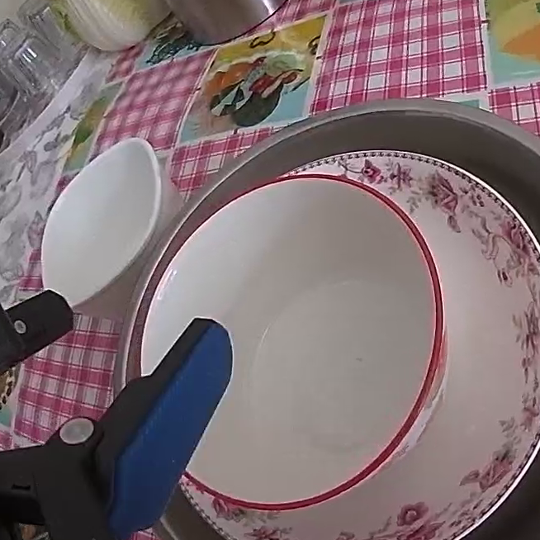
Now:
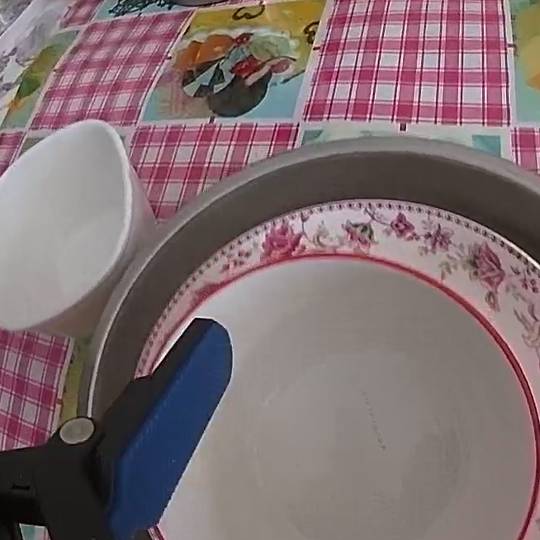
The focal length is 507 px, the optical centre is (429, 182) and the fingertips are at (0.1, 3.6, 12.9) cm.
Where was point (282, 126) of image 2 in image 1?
[293, 125]
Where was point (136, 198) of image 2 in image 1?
[167, 198]
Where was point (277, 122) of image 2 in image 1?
[289, 122]
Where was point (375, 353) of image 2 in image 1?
[358, 285]
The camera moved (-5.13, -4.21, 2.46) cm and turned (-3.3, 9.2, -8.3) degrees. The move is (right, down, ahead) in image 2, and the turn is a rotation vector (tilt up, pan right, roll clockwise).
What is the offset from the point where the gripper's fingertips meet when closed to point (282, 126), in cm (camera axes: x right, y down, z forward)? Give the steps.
Same point in image 1: (293, 125)
Lens distortion: small
With the camera's turn undone = (293, 125) rotated by (3.3, -9.2, 8.3) degrees = (212, 64)
Disparity in x = 212 − 282 = -70 px
Pixels from centre = 212 − 429 = -217 px
Depth = (focal length × move right − pixels from centre × move ahead) / disparity = (507 × (-5.13) − (-217) × 2.46) / (-70) = (-2600.91 − (-533.82)) / (-70) = -2067.09 / (-70) = 29.5 cm
Right of the camera ≈ -8.9 cm
Down from the camera ≈ -3.4 cm
Offset = (right, down, depth) − fingertips = (-8.9, -3.4, 29.5) − (0.1, 3.6, 12.9) = (-9.0, -7.0, 16.6) cm
Would closing now pinch that exact spot? no
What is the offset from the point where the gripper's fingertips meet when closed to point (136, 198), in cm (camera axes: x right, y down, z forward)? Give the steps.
Same point in image 1: (167, 198)
Lens distortion: noticeable, but triangulation still works here
With the camera's turn undone = (167, 198) rotated by (3.3, -9.2, 8.3) degrees = (56, 121)
Disparity in x = 56 − 136 = -80 px
Pixels from centre = 56 − 429 = -373 px
Depth = (focal length × move right − pixels from centre × move ahead) / disparity = (507 × (-5.13) − (-373) × 2.46) / (-80) = (-2600.91 − (-917.58)) / (-80) = -1683.33 / (-80) = 21.0 cm
Right of the camera ≈ -13.8 cm
Down from the camera ≈ 0.7 cm
Offset = (right, down, depth) − fingertips = (-13.8, 0.7, 21.0) − (0.1, 3.6, 12.9) = (-13.9, -2.9, 8.1) cm
Would closing now pinch that exact spot? no
